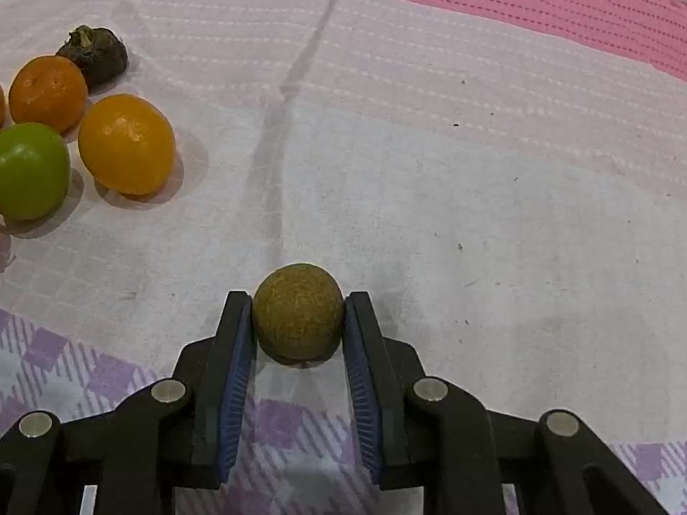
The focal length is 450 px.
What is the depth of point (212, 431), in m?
0.07
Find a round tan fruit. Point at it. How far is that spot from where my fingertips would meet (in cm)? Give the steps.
Where the fingertips would meet: at (300, 316), depth: about 12.9 cm
Round tan fruit: at (298, 313), depth: about 10.8 cm
Forward = object depth - fingertip depth = 10.8 - 12.9 = -2.1 cm
Right of the fingertips: about -0.1 cm
Down from the fingertips: about -0.7 cm
Total distance = sqrt(forward^2 + right^2 + down^2) = sqrt((-2.1)^2 + (-0.1)^2 + (-0.7)^2) = 2.2 cm
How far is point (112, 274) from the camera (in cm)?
13.5
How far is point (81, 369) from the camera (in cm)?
11.4
